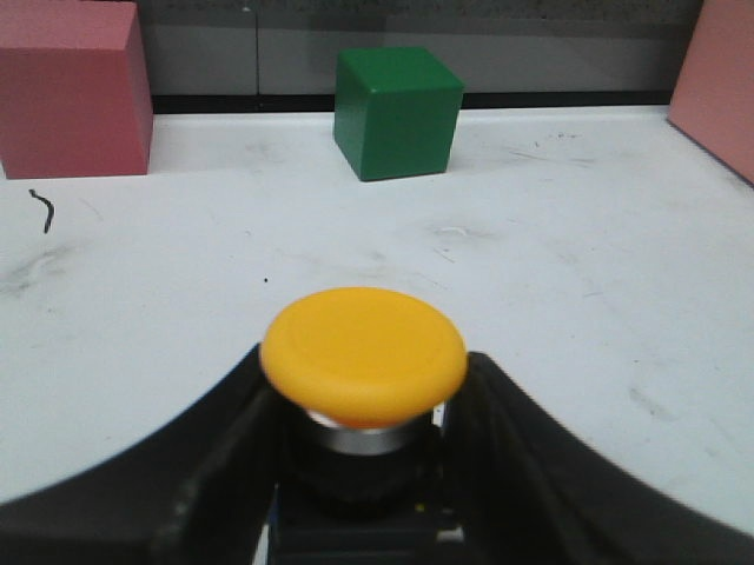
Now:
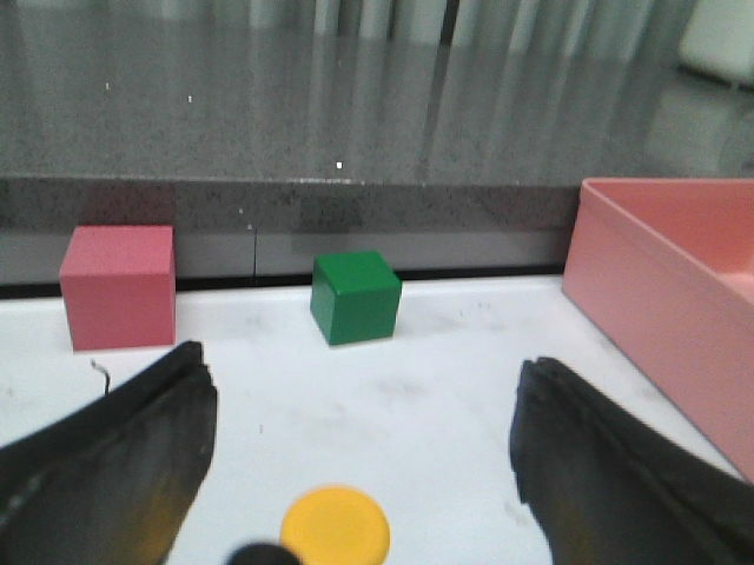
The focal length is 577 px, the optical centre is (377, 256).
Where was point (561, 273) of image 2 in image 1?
[667, 100]
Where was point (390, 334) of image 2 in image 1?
[443, 169]
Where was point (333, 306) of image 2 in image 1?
[366, 118]
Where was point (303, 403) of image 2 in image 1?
[326, 247]
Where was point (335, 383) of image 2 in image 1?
[369, 224]
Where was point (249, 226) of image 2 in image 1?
[245, 7]
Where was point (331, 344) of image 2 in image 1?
[363, 178]
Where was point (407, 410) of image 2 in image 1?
[472, 258]
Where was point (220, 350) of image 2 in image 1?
[211, 181]
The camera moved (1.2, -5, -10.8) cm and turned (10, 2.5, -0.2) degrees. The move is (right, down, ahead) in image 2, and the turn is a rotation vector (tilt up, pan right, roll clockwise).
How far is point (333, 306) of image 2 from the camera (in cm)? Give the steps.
Match in image 1: (366, 118)
Lens distortion: small
Without the rotation = (366, 118) rotated by (-10, -2.5, 0.2) degrees = (342, 221)
Disparity in y = 221 - 306 = -85 px
Pixels from centre = 221 - 256 = -35 px
Depth = (focal length * move down - pixels from centre * move ahead) / disparity = (577 * (-5) - (-35) * (-10.8)) / (-85) = (-2885 - 378) / (-85) = -3263 / (-85) = 38.4 cm
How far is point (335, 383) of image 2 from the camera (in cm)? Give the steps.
Match in image 1: (369, 224)
Lens distortion: small
Without the rotation = (369, 224) rotated by (-10, -2.5, 0.2) degrees = (344, 325)
Disparity in y = 325 - 383 = -58 px
Pixels from centre = 325 - 256 = 69 px
Depth = (focal length * move down - pixels from centre * move ahead) / disparity = (577 * (-5) - 69 * (-10.8)) / (-58) = (-2885 - (-745.2)) / (-58) = -2139.8 / (-58) = 36.9 cm
